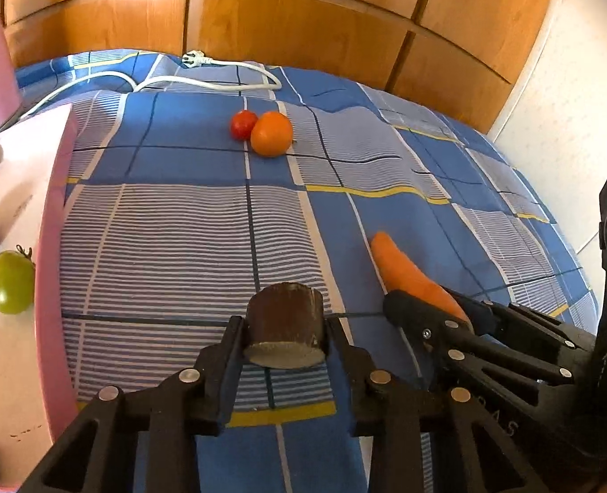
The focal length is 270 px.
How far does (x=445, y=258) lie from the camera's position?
0.639ft

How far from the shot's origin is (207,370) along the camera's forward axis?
0.078 m

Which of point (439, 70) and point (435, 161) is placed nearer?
point (435, 161)

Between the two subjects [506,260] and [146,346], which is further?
[506,260]

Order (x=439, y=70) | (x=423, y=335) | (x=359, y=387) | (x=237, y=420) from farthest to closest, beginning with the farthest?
(x=439, y=70) → (x=423, y=335) → (x=237, y=420) → (x=359, y=387)

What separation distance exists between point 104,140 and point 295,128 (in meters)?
0.186

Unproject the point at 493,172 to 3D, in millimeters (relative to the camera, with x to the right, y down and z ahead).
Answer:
(327, -126, 373)

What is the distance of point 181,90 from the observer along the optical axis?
23.6 cm

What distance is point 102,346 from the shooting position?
9.5 centimetres

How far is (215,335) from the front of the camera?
11.8 cm

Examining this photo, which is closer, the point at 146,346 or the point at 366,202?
the point at 146,346

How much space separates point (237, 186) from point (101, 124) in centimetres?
17.0

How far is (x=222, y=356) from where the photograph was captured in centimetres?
8.7

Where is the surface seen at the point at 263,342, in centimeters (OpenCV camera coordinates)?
(-1.5, 3.7, 10.0)

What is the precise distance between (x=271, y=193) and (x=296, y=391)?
13.3 cm

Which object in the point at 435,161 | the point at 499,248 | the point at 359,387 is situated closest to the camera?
the point at 359,387

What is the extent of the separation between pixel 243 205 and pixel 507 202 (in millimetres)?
376

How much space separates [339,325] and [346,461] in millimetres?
65

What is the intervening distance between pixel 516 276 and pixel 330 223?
0.193 meters

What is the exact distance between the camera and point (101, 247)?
0.412 ft

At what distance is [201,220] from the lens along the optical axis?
0.526 ft

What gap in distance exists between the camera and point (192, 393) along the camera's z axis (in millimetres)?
68

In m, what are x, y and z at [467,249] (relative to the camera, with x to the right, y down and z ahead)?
(0.146, 0.002, 0.211)
